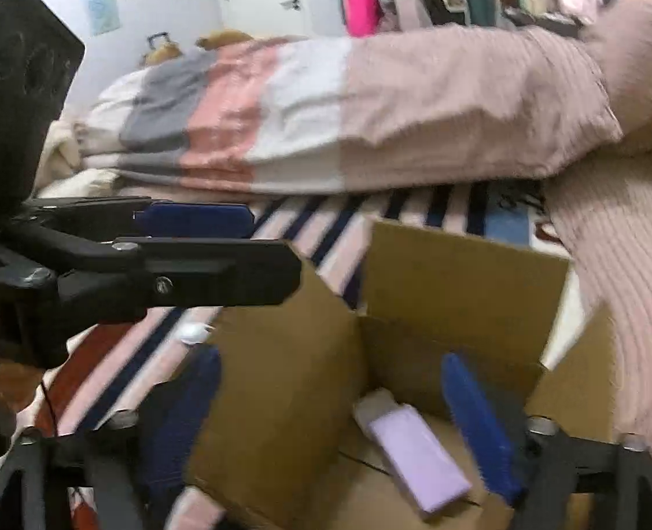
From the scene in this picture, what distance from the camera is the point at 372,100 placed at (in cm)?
51.7

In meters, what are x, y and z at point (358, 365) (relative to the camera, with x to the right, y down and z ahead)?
(0.025, 0.078, 0.269)

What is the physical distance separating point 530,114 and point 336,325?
1.319 ft

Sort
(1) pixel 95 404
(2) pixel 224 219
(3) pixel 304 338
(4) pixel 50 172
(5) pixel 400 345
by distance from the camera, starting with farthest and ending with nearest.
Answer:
1. (4) pixel 50 172
2. (1) pixel 95 404
3. (5) pixel 400 345
4. (3) pixel 304 338
5. (2) pixel 224 219

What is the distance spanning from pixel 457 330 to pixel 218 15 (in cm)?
375.7

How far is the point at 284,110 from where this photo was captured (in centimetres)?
57.7

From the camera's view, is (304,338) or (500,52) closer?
(304,338)

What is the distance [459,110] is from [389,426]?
1.345 feet

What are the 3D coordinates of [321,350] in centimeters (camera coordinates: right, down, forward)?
(-0.3, 5.6, 23.0)

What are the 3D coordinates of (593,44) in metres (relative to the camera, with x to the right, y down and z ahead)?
(0.388, -0.316, 0.329)

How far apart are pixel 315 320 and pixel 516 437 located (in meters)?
0.167

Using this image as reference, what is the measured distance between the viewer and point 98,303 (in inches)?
3.05

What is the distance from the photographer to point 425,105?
0.471m

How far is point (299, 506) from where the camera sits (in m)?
0.232

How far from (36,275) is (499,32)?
2.118 feet

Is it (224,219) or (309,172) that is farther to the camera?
(309,172)

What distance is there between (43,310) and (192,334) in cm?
35.9

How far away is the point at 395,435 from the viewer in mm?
247

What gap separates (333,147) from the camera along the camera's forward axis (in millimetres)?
534

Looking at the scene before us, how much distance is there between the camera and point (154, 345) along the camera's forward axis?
1.315 ft

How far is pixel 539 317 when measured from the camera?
7.30 inches

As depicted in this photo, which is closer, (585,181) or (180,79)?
(585,181)

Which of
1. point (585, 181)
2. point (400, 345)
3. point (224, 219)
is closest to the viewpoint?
point (224, 219)
